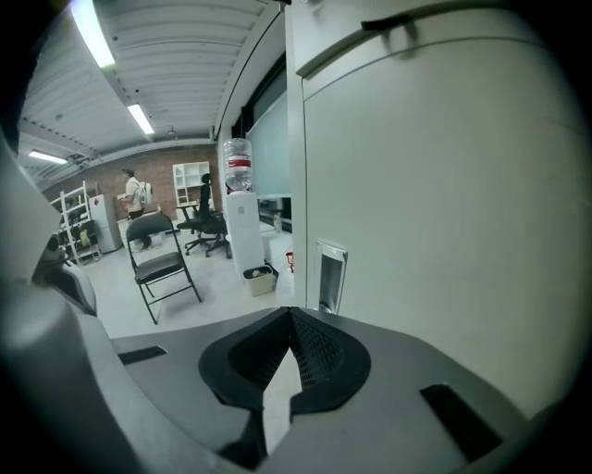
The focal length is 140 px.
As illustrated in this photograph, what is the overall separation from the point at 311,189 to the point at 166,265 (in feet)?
3.96

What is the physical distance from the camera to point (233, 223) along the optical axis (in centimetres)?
111.1

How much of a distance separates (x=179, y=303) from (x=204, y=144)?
13.880 feet

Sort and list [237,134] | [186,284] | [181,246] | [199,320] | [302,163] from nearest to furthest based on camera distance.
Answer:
[302,163]
[199,320]
[186,284]
[181,246]
[237,134]

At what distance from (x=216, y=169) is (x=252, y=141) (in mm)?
2193

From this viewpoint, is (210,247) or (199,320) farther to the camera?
(210,247)

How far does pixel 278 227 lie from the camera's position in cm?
146.2

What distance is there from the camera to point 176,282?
1.27 meters

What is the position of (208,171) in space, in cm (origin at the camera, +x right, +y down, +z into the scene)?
(-243.7, -196.4, 343.6)

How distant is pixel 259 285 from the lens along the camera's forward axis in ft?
3.66

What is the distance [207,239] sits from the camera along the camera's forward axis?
2.28 metres

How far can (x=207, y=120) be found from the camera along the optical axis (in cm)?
257.5

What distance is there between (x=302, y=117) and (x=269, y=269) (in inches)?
46.68

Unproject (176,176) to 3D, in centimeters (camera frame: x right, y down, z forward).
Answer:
(-323.3, -175.7, 299.9)

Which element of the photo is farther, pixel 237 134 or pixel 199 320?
pixel 237 134

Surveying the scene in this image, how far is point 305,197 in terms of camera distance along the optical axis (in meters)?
0.15

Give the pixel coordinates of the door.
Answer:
(444, 231)

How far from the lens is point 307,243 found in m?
0.16
